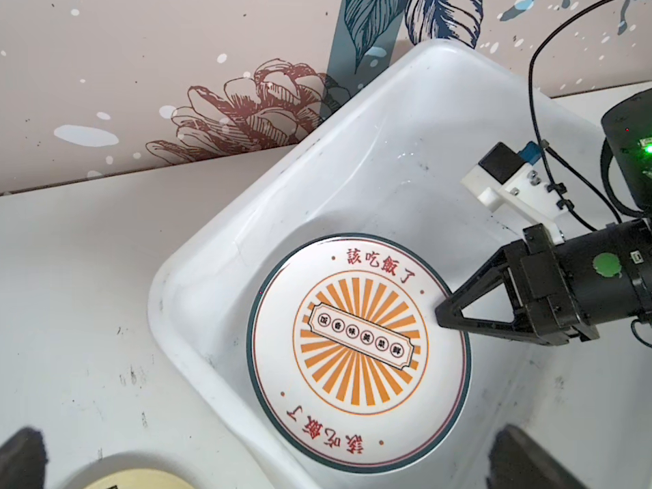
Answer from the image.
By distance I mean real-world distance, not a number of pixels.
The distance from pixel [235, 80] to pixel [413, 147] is 22.9cm.
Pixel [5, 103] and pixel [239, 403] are 35.0cm apart.
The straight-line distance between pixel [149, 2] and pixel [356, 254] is 28.5cm.
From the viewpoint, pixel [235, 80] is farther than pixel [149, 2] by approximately 10.9cm.
